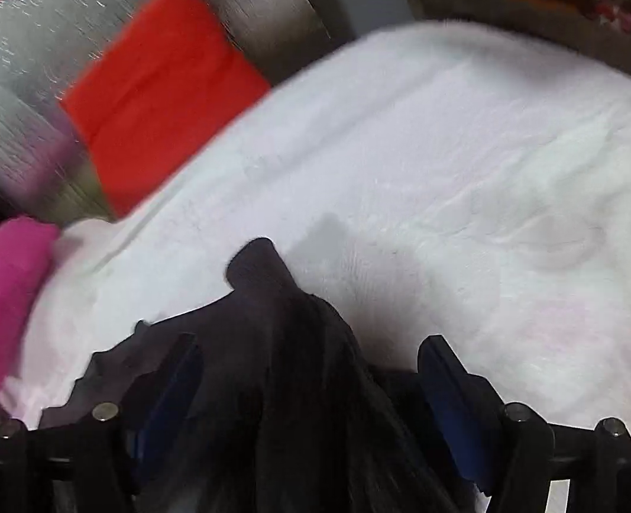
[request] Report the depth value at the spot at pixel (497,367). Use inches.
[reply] About 6.3 in.
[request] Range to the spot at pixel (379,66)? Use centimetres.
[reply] About 38.6 cm from the camera.
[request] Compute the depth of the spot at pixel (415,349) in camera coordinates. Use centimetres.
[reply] The depth is 18.9 cm.
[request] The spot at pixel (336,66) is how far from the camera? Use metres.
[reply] I'd estimate 0.453 m.
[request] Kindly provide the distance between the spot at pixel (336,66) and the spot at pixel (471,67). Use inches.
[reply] ~8.5 in
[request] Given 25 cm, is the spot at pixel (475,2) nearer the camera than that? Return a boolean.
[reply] False
